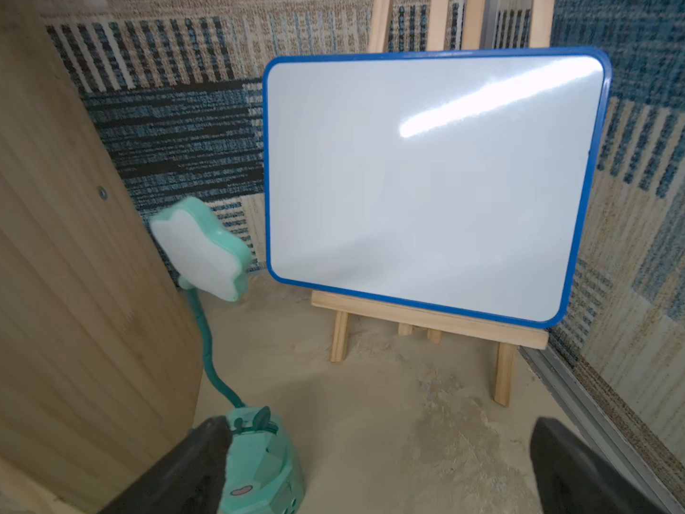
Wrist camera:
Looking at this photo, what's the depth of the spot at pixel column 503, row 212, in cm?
26.1 centimetres
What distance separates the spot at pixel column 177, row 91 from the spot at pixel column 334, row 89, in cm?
24.3 centimetres
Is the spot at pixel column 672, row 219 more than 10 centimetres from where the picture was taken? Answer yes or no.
Yes
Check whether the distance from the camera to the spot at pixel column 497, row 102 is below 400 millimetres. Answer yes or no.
Yes
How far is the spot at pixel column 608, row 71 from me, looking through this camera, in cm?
21.4 centimetres
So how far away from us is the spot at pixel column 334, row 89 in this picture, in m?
0.297 metres
